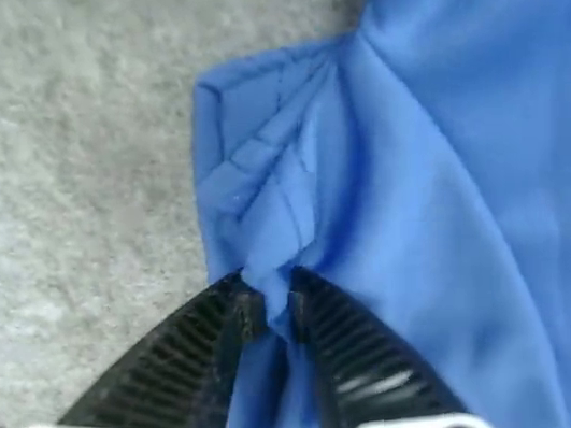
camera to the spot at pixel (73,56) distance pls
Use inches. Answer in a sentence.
Along the camera's viewing axis, the spot at pixel (73,56) is 3.6 in out.
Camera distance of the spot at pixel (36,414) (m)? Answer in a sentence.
Measured from the camera, the spot at pixel (36,414) is 0.152 m away.
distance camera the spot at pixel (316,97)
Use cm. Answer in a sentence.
The depth of the spot at pixel (316,97) is 9.2 cm.
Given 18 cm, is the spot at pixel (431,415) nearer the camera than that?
yes
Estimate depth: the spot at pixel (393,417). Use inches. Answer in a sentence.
The estimated depth of the spot at pixel (393,417) from the camera is 3.2 in.
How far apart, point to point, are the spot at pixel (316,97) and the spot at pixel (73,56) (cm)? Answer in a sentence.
The vector from the spot at pixel (316,97) to the spot at pixel (73,56) has a length of 4.6 cm.
